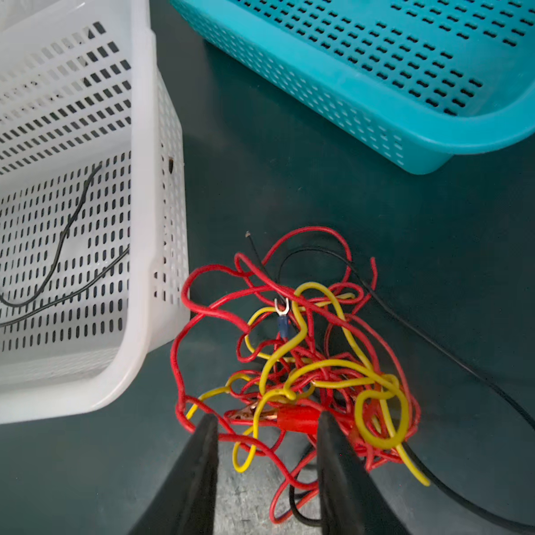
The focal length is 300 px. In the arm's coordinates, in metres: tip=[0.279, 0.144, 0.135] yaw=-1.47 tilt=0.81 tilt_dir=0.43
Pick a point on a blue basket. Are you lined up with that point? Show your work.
Blue basket: at (440, 79)
Going straight down, the gripper lands at: (310, 398)
Error right in the image ≈ 0.103 m
Error up in the image ≈ 0.217 m
Image right, in the arm's axes = (cos(yaw), sin(yaw)) = (cos(-1.47), sin(-1.47)) = (0.101, -0.995)
Image up, in the arm's axes = (-sin(yaw), cos(yaw)) = (0.995, 0.101)
Move = error right * image right + error up * image up = 0.103 * (0.101, -0.995) + 0.217 * (0.995, 0.101) = (0.226, -0.081) m
New position = tip + move = (0.279, 0.144) + (0.226, -0.081) = (0.505, 0.063) m
Distance to move = sqrt(0.226^2 + (-0.081)^2) = 0.240 m
Lined up (within 0.02 m)? 0.240 >= 0.02, so no
